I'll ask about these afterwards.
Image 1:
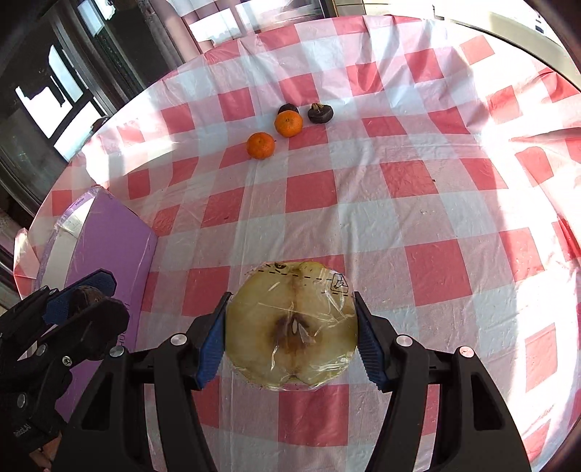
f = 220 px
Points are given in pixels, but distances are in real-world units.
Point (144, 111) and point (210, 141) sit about 5.7 in from each other.
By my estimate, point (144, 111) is 11.1 in from the camera.
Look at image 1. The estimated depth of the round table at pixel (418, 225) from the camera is 7.2 in.
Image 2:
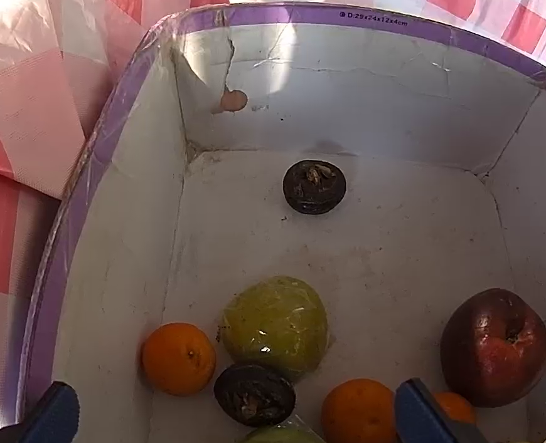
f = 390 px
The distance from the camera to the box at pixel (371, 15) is 7.6 in.
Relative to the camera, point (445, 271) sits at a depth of 9.3 in.
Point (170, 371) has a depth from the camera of 6.6 in.
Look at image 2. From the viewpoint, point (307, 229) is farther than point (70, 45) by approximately 4.6 in.
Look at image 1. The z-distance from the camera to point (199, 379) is 2.4 in.
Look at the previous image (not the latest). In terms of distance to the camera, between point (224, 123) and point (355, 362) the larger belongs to point (224, 123).
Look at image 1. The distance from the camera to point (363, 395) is 5.1 in.
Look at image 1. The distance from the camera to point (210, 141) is 13.7 in.
